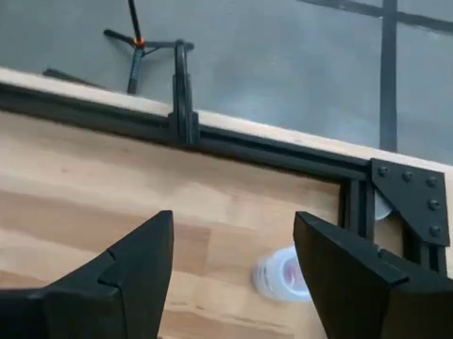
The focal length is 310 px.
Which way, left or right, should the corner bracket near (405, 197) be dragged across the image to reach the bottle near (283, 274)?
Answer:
Left.
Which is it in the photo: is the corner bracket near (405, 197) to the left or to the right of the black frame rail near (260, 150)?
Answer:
Right.
